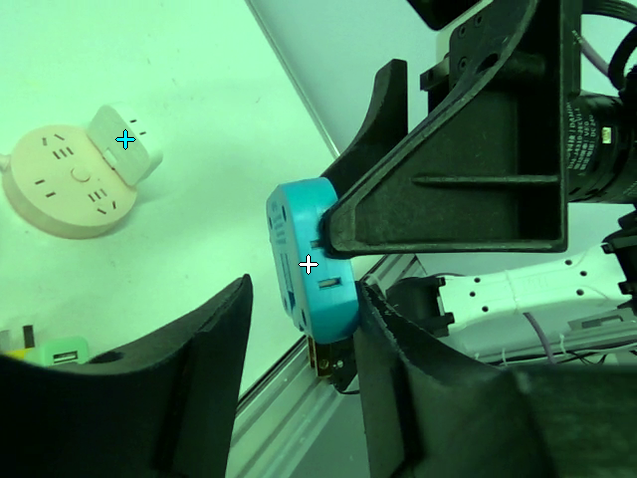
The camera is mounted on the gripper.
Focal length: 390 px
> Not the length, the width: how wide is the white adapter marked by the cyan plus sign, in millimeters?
about 68 mm
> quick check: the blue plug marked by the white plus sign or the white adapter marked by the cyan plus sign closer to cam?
the blue plug
